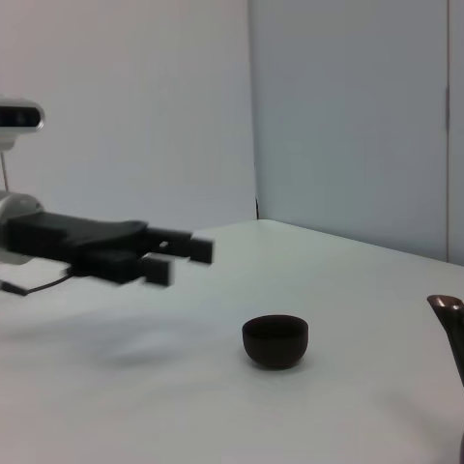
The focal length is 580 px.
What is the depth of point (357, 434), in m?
0.35
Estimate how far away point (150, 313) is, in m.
0.58
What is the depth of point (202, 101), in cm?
93.2
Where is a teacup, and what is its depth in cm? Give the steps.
Location: (276, 338)
Edge pixels: (243, 342), (307, 342)
Size in pixels = 307 − 243 = 64 px
Physical size ≈ 4.9 cm
Distance from the camera = focal length × physical size ÷ size in pixels = 580 × 4.9 ÷ 64 = 44.4 cm
